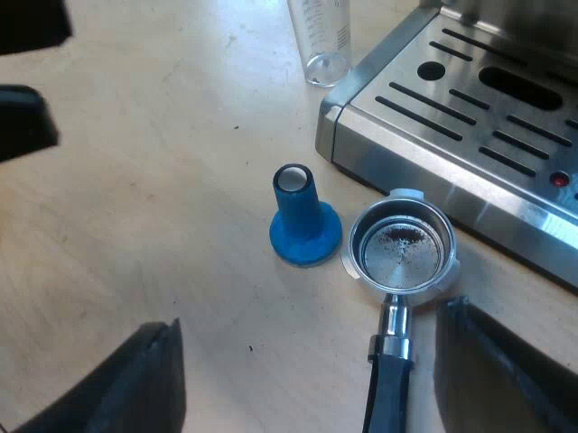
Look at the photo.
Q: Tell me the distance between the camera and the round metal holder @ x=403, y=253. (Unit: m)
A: 0.322
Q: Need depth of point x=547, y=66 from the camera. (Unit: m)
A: 0.368
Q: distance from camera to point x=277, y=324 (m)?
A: 0.360
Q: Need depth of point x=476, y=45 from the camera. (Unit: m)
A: 0.393
